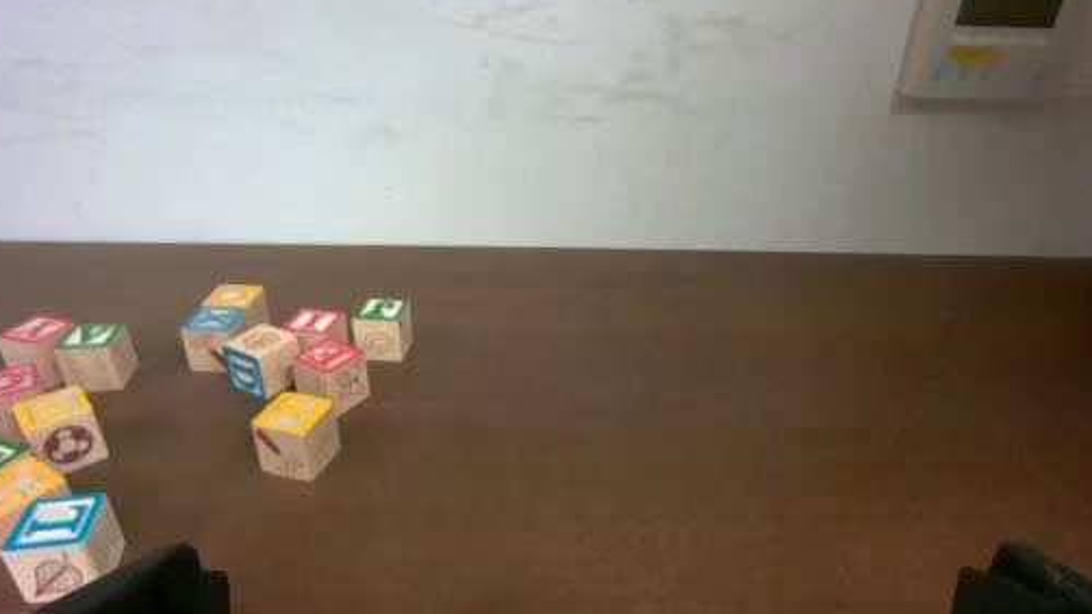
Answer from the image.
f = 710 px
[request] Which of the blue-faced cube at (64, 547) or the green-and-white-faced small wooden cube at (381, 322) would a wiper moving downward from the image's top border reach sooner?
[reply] the green-and-white-faced small wooden cube
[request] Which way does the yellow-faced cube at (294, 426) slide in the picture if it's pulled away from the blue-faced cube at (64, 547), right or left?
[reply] right
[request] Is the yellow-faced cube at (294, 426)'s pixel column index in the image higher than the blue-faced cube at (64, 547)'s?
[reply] yes
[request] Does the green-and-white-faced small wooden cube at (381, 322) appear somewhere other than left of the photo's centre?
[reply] no
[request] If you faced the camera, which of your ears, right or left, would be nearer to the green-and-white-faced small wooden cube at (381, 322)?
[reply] right
